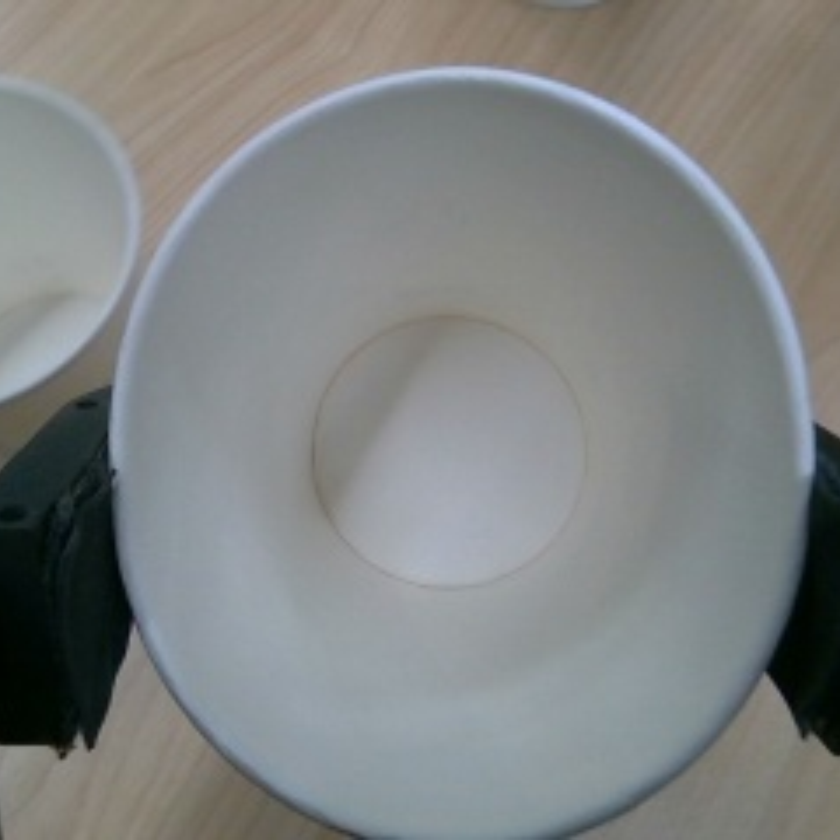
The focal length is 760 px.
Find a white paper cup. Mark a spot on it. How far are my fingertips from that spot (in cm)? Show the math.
Where the fingertips would meet: pixel (407, 434), depth ≈ 11.2 cm
White paper cup: pixel (467, 428), depth ≈ 13.1 cm
Forward = object depth - fingertip depth = 13.1 - 11.2 = 1.9 cm
Right of the fingertips ≈ 1.2 cm
Down from the fingertips ≈ -0.1 cm
Straight-line distance = √(forward² + right² + down²) = √(1.9² + 1.2² + (-0.1)²) = 2.2 cm
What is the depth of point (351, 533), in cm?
13.3
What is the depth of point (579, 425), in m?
0.123
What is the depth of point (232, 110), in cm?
25.0
